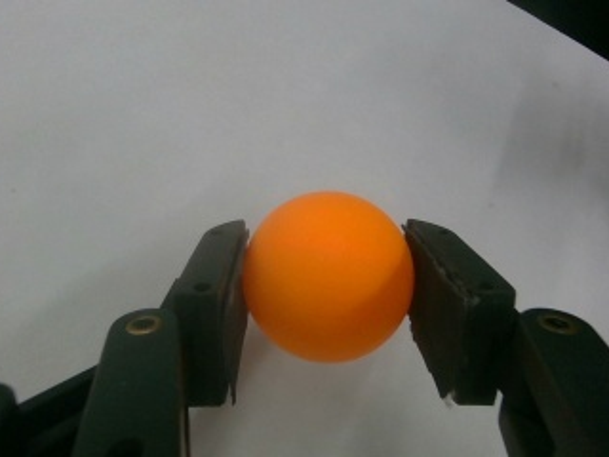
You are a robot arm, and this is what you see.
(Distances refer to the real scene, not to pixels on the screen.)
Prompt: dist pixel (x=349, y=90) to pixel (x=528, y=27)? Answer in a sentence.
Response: The actual distance between pixel (x=349, y=90) and pixel (x=528, y=27) is close to 20.7cm.

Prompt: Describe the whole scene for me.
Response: A dark two-jaw gripper is holding a smooth orange ball between its fingers. Behind it is a plain whitish-grey surface with a few faint marks and soft shadows. A dark shape cuts across the top right corner.

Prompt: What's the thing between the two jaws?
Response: It's a smooth orange ball.

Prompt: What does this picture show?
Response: An orange ball held between the two dark jaws of a gripper, over a plain pale surface.

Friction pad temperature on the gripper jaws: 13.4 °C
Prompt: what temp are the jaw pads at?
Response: 13.4 °C

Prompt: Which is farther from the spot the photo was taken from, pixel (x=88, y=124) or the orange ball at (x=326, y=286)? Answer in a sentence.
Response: When pixel (x=88, y=124) and the orange ball at (x=326, y=286) are compared by camera distance, the farther is pixel (x=88, y=124).

